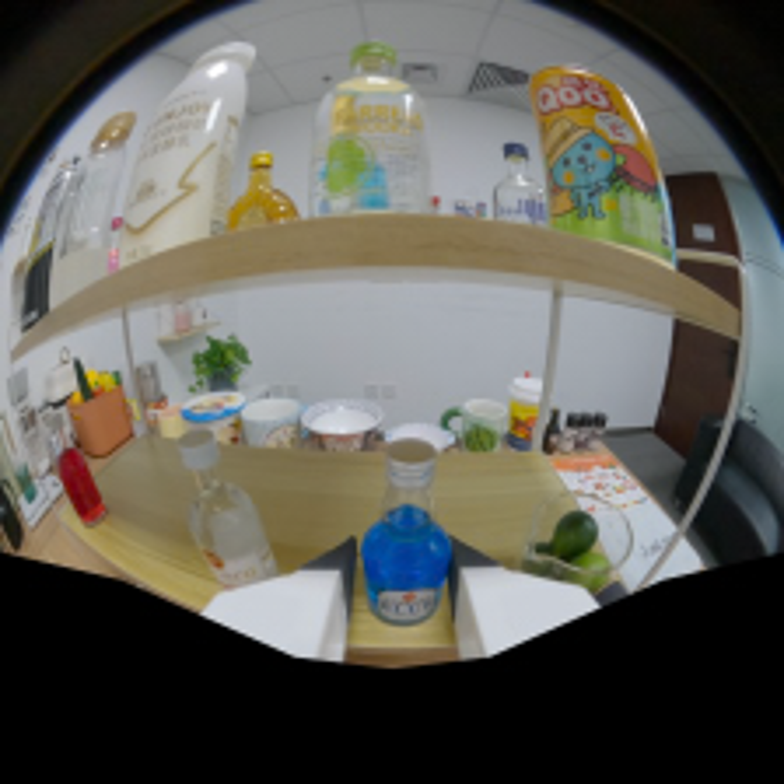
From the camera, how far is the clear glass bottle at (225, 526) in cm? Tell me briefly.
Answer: That's 11.3 centimetres.
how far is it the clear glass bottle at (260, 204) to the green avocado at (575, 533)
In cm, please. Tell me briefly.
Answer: About 26.9 centimetres apart.
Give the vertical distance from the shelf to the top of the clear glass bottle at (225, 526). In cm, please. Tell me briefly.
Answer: Its top is 9.9 centimetres up.
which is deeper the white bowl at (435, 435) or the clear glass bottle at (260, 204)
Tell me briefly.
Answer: The white bowl, it's more distant.
